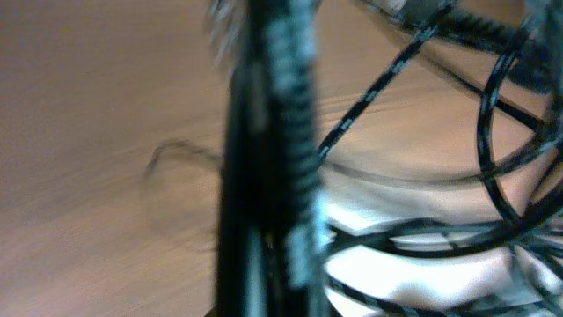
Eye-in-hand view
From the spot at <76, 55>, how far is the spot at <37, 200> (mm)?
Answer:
Somewhere around 128 millimetres.
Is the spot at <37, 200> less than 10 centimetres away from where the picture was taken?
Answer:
No.
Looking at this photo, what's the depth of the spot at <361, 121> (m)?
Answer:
It's 0.388 metres away.
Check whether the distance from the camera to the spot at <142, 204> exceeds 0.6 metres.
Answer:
No.
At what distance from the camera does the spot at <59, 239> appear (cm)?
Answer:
23.3 centimetres, roughly.
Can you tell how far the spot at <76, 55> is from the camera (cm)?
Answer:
Looks like 25.0 centimetres.
